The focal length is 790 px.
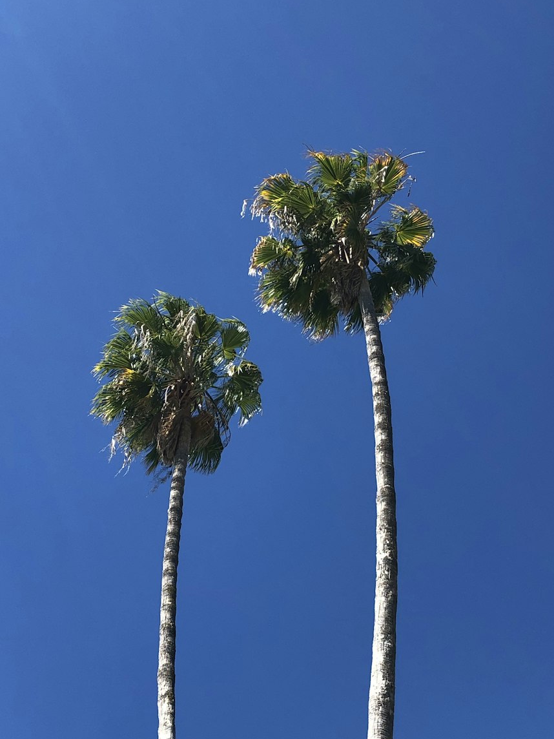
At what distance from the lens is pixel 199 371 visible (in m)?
17.9

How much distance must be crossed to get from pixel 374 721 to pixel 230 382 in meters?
10.2

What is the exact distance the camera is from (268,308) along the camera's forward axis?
656 inches

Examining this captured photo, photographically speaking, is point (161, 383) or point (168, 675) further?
point (161, 383)

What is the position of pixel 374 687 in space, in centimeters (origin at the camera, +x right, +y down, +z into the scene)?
(123, 402, 992)

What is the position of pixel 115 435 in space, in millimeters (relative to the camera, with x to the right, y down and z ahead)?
(-3600, 1464, 17578)

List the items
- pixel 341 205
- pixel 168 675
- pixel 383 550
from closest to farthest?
pixel 383 550 < pixel 168 675 < pixel 341 205

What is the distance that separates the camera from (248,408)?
1887 centimetres

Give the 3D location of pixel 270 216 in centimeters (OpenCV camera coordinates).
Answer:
(-13, -318, 1646)

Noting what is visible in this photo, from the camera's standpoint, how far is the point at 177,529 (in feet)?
50.7

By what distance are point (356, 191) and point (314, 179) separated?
98 centimetres

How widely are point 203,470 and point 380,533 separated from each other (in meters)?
7.93

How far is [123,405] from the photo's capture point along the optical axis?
17449 mm

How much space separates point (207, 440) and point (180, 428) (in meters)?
0.82

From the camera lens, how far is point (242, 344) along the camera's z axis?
63.4 feet

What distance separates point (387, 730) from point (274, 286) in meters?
9.47

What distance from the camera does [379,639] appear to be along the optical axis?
1038 cm

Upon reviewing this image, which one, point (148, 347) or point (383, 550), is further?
point (148, 347)

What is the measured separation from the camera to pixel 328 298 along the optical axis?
53.8ft

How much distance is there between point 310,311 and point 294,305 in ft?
1.18

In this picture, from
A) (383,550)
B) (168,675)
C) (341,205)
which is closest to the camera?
(383,550)

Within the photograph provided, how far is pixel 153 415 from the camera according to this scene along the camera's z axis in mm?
17528

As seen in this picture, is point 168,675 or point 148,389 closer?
point 168,675
